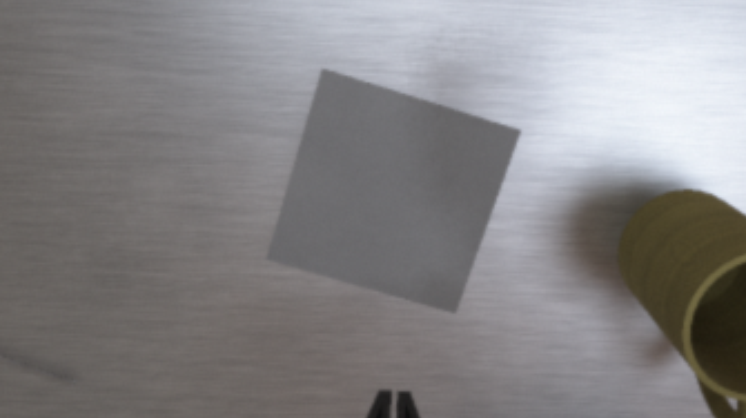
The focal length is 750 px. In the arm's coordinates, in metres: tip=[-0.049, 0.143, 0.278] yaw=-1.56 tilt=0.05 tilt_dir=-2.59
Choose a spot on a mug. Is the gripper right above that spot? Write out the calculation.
Mug: pixel (744, 312)
Where the gripper would land: (390, 148)
Error right in the picture ≈ 0.174 m
Error up in the picture ≈ -0.070 m
Picture right, in the arm's axes = (cos(yaw), sin(yaw)) = (cos(-1.56), sin(-1.56)) = (0.011, -1.000)
Picture up, in the arm's axes = (-sin(yaw), cos(yaw)) = (1.000, 0.011)
Move = error right * picture right + error up * picture up = 0.174 * (0.011, -1.000) + (-0.070) * (1.000, 0.011) = (-0.068, -0.175) m
Goal = tip + move = (-0.049, 0.143) + (-0.068, -0.175) = (-0.117, -0.032) m
Distance to move = sqrt((-0.068)^2 + (-0.175)^2) = 0.188 m
Lined up (within 0.02 m)? 0.188 >= 0.02, so no
